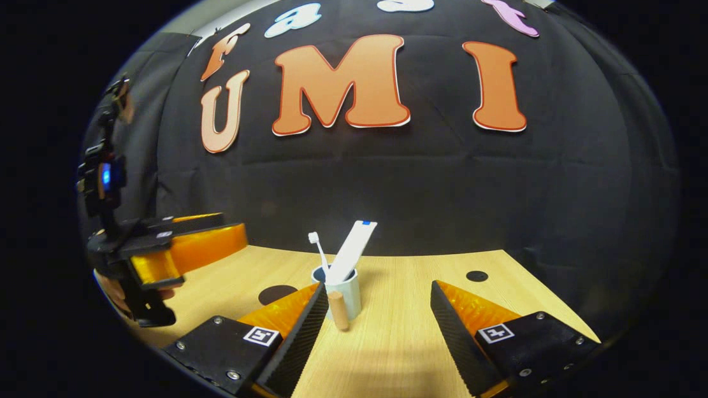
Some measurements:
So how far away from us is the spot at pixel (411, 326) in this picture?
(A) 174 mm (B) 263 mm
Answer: (B) 263 mm
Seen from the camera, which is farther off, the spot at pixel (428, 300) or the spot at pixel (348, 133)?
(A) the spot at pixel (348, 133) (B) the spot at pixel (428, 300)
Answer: (A) the spot at pixel (348, 133)
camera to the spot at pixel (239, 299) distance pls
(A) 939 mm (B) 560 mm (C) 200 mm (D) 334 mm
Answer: (D) 334 mm
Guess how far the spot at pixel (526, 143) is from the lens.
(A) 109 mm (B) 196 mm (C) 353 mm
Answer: (C) 353 mm
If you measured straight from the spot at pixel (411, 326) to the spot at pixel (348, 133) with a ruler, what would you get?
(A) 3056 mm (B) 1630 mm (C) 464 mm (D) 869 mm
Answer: (C) 464 mm
